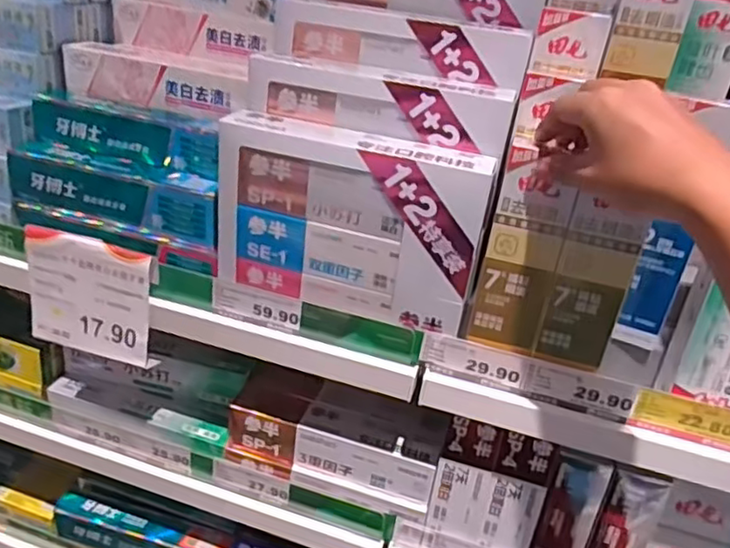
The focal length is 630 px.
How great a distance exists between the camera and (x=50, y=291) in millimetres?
642

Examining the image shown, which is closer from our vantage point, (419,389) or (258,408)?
(419,389)

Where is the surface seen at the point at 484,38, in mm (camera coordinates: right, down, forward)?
(103, -204, 551)

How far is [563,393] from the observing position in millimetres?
543

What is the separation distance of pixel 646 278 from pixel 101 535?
2.322 feet

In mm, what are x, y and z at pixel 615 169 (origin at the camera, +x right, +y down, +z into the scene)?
(154, -64, 394)

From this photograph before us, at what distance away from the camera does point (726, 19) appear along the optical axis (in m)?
0.566

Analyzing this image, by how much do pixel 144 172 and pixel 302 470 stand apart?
354 millimetres

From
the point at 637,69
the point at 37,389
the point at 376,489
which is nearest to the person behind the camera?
the point at 637,69

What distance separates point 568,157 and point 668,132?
0.076 m

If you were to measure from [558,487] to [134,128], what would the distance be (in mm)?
534

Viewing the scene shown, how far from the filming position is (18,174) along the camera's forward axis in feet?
2.089

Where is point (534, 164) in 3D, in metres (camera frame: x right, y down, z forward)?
(0.127, -0.082, 0.478)

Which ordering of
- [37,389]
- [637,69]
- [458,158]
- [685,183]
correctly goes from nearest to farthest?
[685,183]
[458,158]
[637,69]
[37,389]

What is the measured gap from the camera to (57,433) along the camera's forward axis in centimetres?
75.0

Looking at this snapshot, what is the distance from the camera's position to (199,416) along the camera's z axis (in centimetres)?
75.2

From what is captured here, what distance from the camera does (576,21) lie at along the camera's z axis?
1.700 ft

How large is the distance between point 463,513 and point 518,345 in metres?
0.206

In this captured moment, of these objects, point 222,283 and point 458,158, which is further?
point 222,283

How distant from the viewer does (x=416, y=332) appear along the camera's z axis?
1.831 feet

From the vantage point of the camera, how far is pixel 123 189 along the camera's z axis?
1.971ft

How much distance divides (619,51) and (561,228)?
0.628 ft

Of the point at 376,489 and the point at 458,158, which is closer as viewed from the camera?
the point at 458,158
